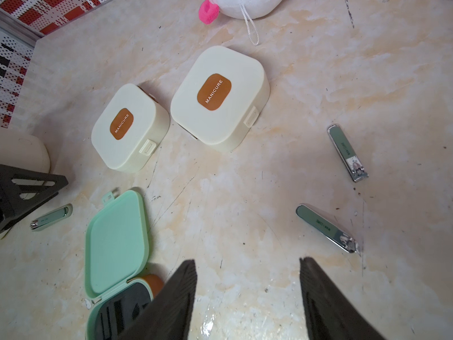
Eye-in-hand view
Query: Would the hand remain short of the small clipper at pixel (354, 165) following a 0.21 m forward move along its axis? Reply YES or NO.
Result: NO
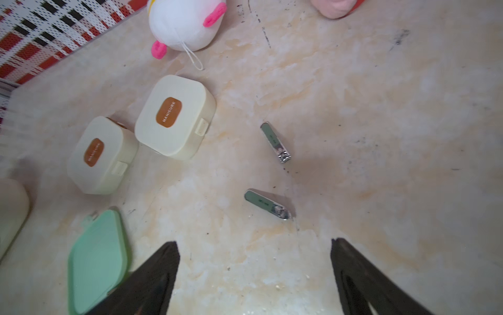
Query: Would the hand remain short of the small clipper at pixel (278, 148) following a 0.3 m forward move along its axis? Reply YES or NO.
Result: NO
